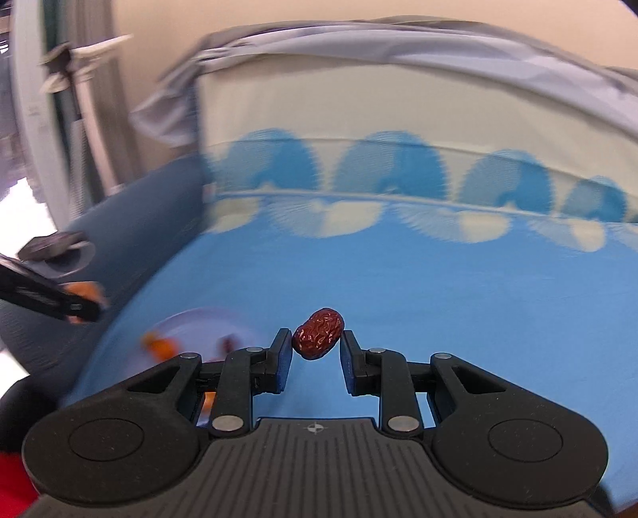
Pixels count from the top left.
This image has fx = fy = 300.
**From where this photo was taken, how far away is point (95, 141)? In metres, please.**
0.68

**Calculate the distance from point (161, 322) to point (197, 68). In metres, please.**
0.66

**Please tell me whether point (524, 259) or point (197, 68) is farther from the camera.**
point (197, 68)

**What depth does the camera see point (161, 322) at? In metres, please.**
0.40

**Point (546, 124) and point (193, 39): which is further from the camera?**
point (193, 39)

